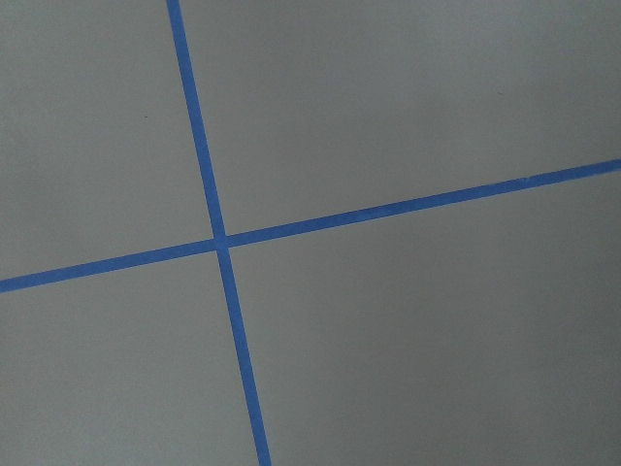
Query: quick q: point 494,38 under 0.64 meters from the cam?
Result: yes
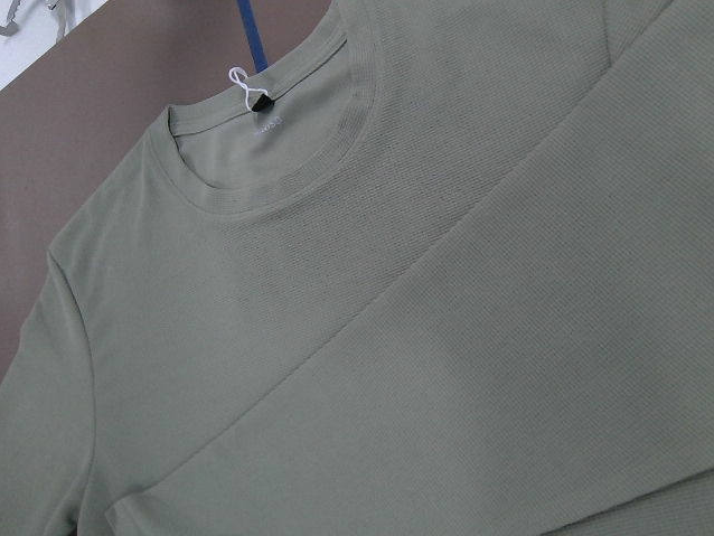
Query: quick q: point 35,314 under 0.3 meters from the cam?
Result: no
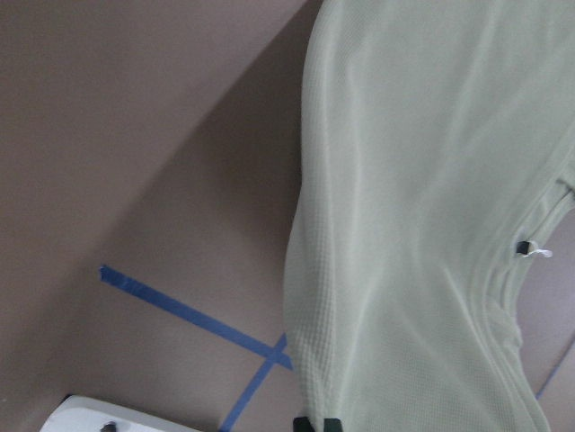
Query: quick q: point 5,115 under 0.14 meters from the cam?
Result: no
